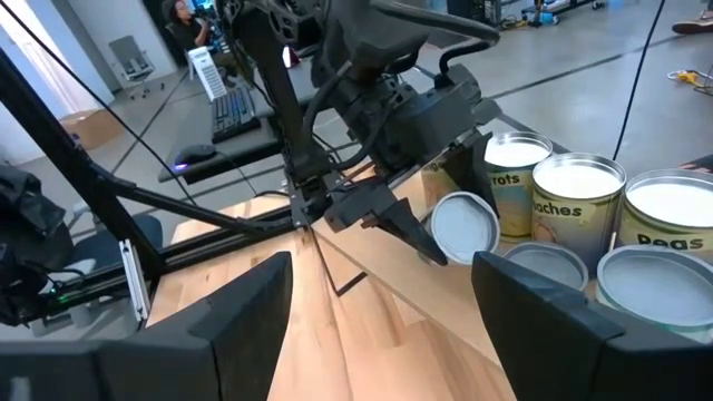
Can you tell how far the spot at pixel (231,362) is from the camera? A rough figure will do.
6 centimeters

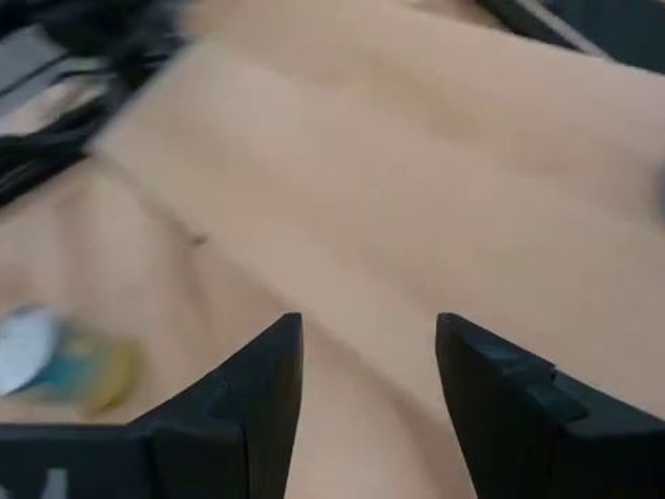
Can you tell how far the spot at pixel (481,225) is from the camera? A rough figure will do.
21 centimeters

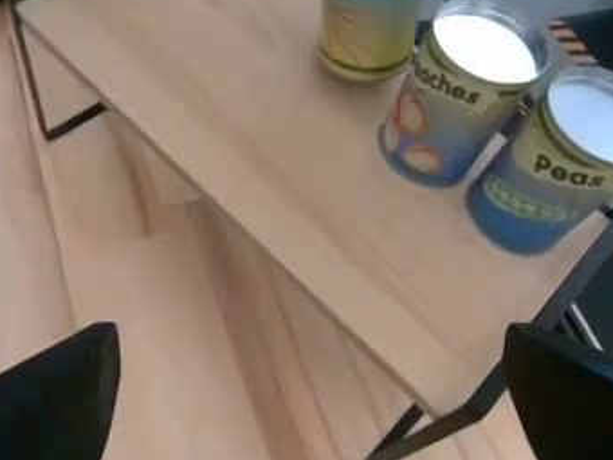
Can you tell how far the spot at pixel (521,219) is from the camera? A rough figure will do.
36 centimeters

